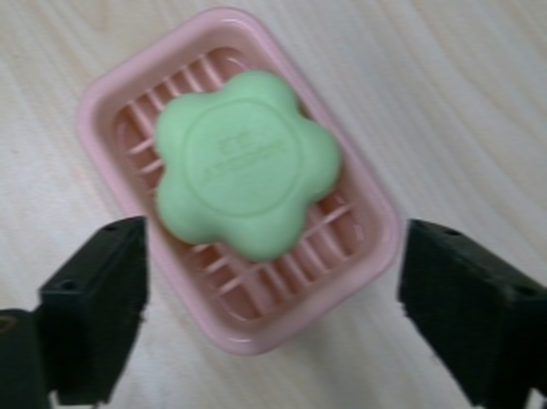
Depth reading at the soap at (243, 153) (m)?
0.124 meters

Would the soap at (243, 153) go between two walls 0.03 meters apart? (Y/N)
N

